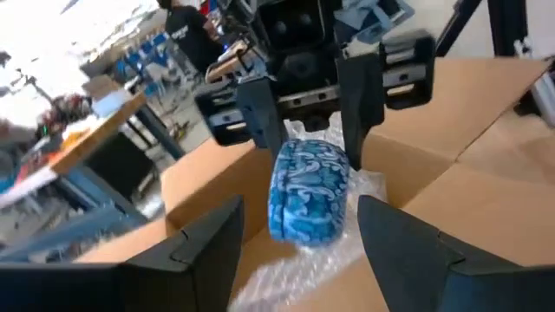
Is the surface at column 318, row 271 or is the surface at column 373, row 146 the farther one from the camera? The surface at column 373, row 146.
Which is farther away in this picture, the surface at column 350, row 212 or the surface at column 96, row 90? The surface at column 96, row 90.
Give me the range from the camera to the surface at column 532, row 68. Approximately 29.0 centimetres.
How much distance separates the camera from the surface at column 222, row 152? Approximately 54.3 centimetres.
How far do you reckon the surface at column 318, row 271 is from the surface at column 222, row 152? Approximately 34.8 centimetres.
